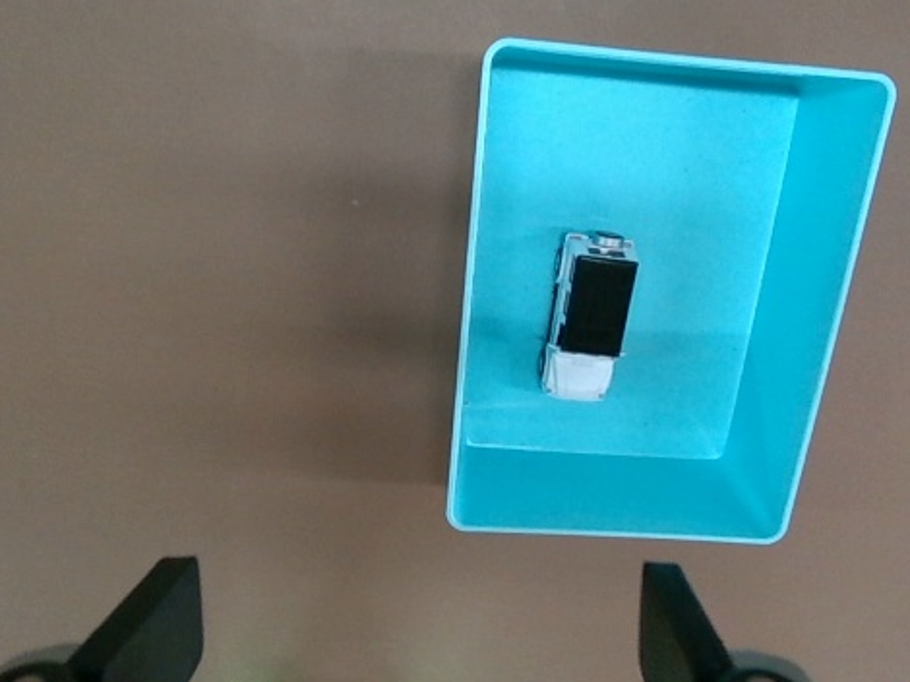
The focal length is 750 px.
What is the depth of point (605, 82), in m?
0.52
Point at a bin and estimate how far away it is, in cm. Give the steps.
Position in the image: (819, 328)
Edges: (465, 282), (841, 318)
Apparent size = √((841 − 465)² + (318 − 282)²) = 378 px
Actual size ≈ 25.8 cm
Depth = focal length × actual size ÷ apparent size = 750 × 25.8 ÷ 378 = 51.2 cm
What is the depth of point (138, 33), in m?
0.50
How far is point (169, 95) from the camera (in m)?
0.51
